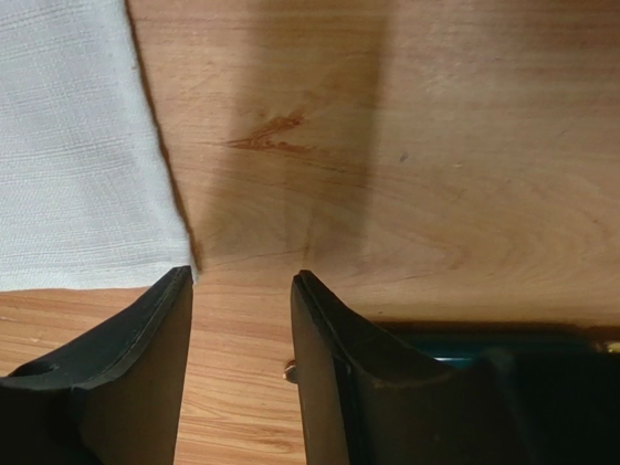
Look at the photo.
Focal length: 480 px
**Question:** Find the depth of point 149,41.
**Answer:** 12.1 centimeters

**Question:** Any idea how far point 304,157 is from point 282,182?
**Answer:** 1.1 centimeters

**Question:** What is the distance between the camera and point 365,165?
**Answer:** 13.8 centimeters

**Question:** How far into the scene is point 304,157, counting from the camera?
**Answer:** 13.7 centimeters

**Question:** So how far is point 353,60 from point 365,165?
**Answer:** 2.9 centimeters

